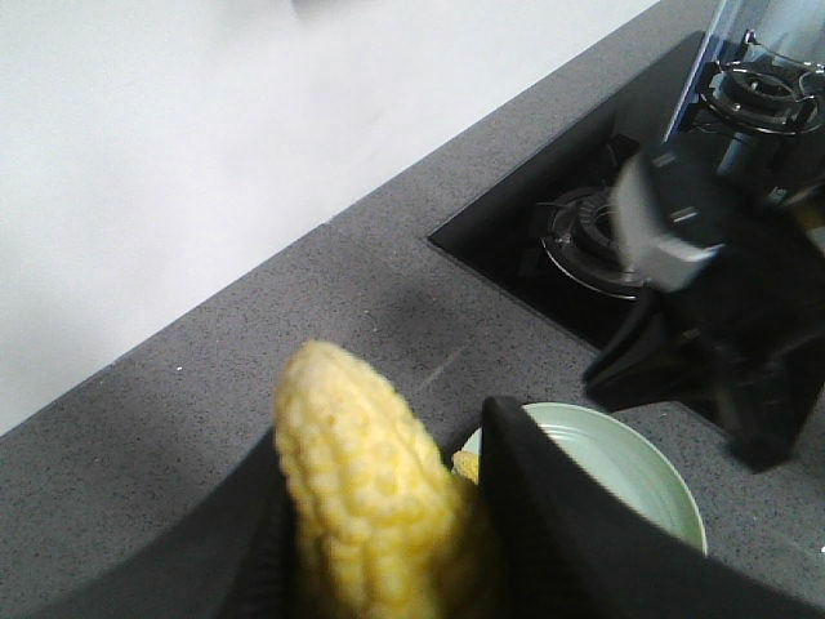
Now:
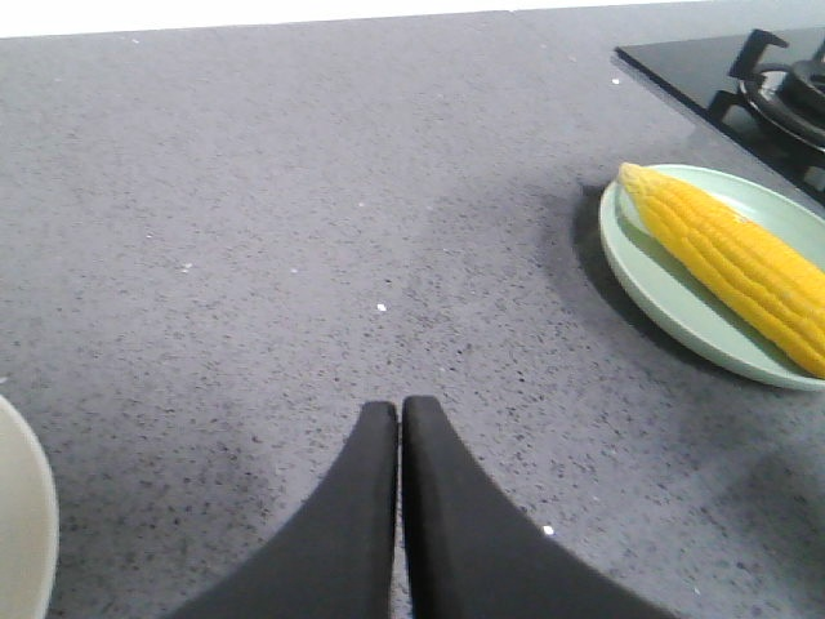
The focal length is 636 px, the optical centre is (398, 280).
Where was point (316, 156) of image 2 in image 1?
hidden
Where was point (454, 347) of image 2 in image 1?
out of view
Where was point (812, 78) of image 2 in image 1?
[596, 222]
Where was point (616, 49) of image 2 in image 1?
[428, 238]
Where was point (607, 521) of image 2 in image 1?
out of view
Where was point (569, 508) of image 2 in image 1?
out of view
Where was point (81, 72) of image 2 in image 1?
out of view
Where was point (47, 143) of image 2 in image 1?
out of view
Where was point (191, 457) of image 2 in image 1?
out of view
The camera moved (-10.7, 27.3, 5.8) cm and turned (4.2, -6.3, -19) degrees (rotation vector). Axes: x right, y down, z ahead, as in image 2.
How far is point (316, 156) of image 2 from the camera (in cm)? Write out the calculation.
Match in image 1: hidden, so can't triangulate
Estimated depth ≈ 44.6 cm
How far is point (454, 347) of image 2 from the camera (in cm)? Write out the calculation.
Match in image 1: out of view, so can't triangulate
Estimated depth ≈ 34.6 cm
